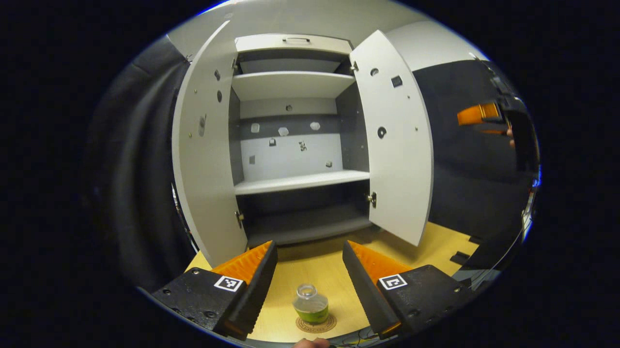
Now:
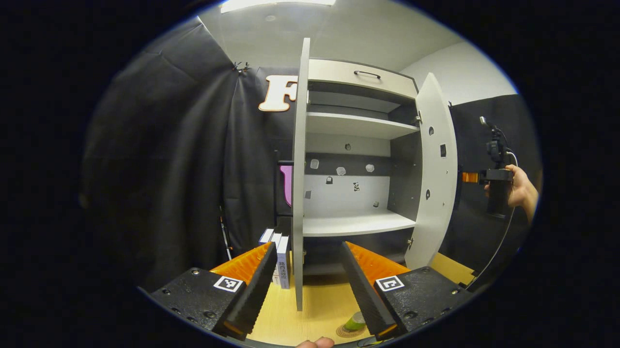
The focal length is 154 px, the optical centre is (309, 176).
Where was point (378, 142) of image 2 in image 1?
[321, 101]
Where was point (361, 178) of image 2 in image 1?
[307, 137]
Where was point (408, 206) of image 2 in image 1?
[360, 157]
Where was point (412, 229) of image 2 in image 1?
[368, 181]
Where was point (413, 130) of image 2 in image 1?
[352, 79]
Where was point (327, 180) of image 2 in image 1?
[270, 142]
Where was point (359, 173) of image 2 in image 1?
[304, 132]
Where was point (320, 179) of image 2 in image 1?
[263, 142]
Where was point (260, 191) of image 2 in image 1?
hidden
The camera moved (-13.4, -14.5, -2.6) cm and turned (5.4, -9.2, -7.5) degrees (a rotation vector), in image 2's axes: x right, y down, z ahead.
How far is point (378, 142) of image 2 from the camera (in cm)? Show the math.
Match in image 1: (321, 101)
Lens distortion: too large to triangulate
Estimated depth ≈ 72.8 cm
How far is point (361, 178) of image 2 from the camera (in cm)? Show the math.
Match in image 1: (307, 137)
Lens distortion: too large to triangulate
Estimated depth ≈ 74.5 cm
